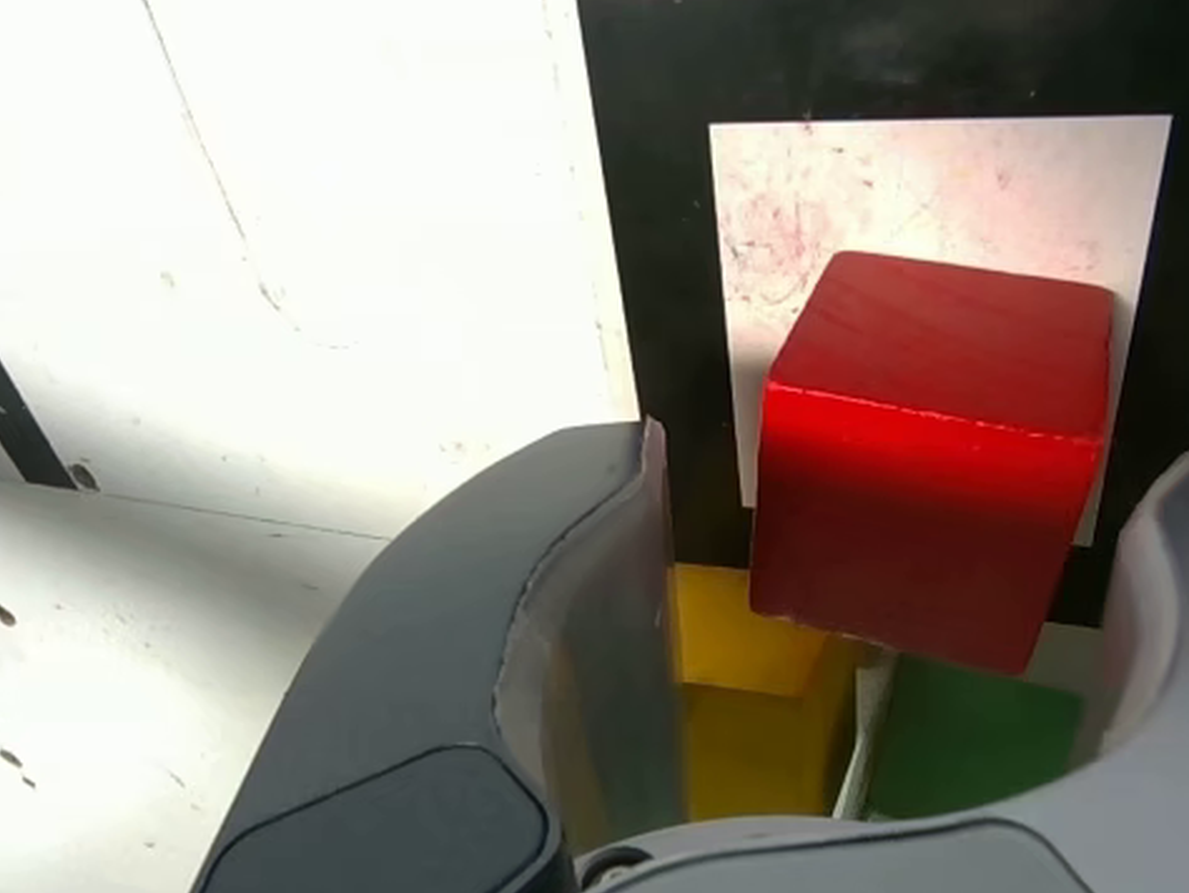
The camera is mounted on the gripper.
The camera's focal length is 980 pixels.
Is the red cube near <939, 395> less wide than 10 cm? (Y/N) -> Y.
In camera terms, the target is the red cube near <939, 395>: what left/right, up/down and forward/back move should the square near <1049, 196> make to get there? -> Left: 2.0 cm, down: 2.9 cm, back: 1.6 cm.
